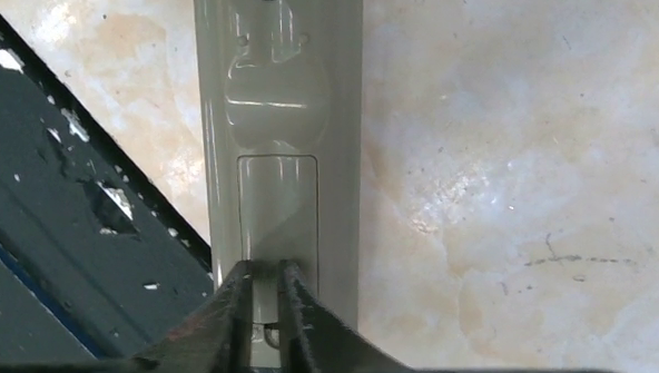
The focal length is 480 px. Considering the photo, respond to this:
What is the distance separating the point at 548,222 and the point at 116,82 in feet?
0.501

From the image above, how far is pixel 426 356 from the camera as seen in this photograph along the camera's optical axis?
18.0 centimetres

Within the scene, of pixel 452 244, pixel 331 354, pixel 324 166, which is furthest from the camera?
pixel 452 244

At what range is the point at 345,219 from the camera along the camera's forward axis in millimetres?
152

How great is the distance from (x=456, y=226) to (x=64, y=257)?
0.146 m

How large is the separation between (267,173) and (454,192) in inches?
2.51

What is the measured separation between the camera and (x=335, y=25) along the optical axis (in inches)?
5.40

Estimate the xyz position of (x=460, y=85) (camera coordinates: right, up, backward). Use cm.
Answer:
(4.0, 3.1, -15.6)

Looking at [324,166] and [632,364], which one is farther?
[632,364]

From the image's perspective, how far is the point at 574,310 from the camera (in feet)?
0.565

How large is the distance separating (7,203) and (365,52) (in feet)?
0.470

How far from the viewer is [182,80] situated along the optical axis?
0.523ft

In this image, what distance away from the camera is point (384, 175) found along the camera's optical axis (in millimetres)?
164

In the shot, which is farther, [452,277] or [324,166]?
[452,277]

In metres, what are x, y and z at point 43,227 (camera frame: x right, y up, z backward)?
(-0.109, -0.016, -0.173)

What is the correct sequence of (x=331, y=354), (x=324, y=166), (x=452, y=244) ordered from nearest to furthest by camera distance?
(x=331, y=354), (x=324, y=166), (x=452, y=244)

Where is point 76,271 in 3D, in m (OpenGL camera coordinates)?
(-0.099, -0.033, -0.177)

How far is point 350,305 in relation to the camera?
161 millimetres

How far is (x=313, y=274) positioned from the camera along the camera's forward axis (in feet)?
0.495

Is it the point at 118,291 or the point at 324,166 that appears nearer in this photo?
the point at 324,166

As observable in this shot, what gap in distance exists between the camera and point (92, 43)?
15.8 cm

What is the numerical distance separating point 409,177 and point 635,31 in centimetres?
7.6

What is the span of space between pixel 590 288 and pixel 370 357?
0.405 feet
